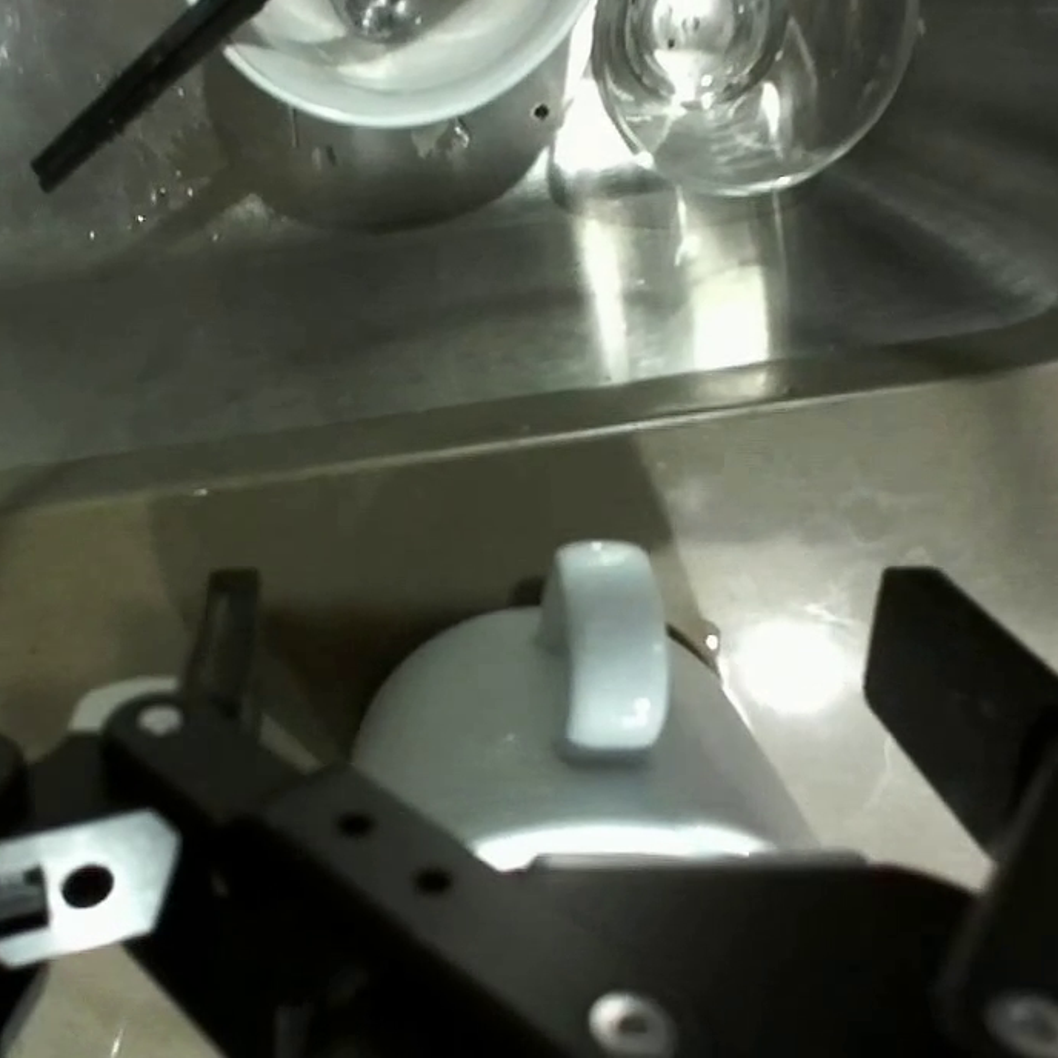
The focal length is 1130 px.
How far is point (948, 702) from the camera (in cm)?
14.0
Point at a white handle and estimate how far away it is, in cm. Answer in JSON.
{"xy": [605, 598], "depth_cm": 16.7}
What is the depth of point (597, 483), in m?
0.205
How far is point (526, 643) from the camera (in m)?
0.196
